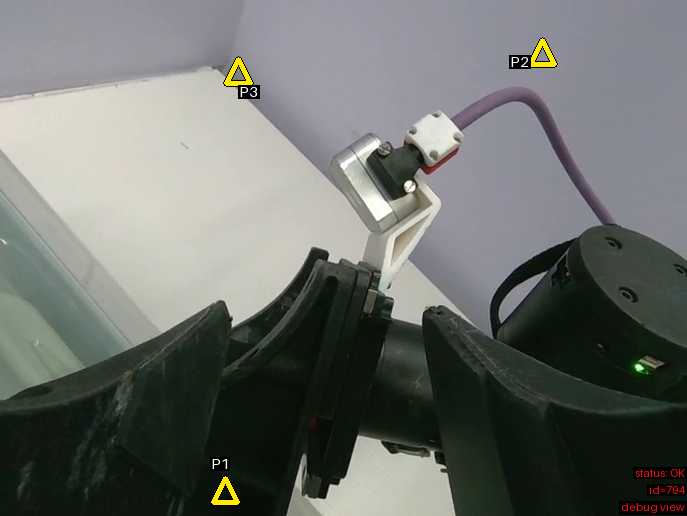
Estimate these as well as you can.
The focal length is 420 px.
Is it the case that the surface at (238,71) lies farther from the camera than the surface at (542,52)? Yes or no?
Yes

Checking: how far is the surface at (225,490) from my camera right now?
154 millimeters

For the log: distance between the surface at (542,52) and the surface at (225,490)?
520 millimeters

